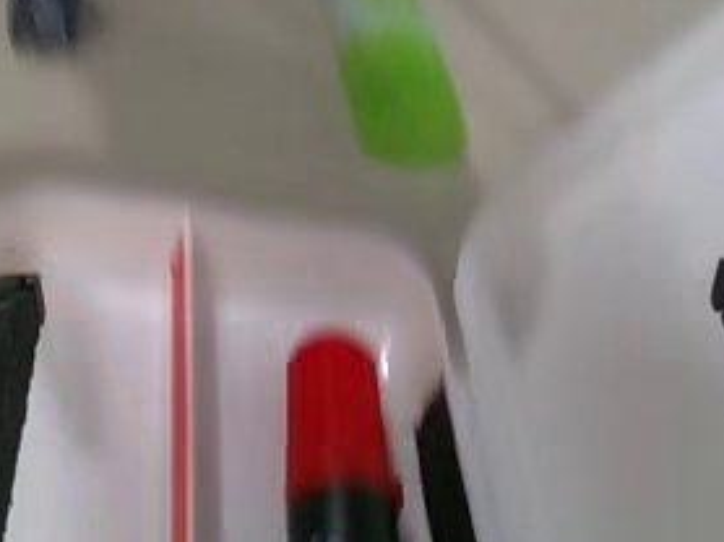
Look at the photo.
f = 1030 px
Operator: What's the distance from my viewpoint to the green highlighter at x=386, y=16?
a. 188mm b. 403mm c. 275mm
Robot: c
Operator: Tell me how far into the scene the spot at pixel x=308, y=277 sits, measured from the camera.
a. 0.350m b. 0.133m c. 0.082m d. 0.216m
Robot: d
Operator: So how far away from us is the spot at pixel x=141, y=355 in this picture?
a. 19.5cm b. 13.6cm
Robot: a
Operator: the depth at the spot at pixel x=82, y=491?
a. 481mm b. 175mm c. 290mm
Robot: b
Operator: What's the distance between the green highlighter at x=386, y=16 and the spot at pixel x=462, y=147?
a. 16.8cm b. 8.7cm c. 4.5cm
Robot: c
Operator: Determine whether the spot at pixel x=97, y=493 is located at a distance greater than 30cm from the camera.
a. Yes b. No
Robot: b
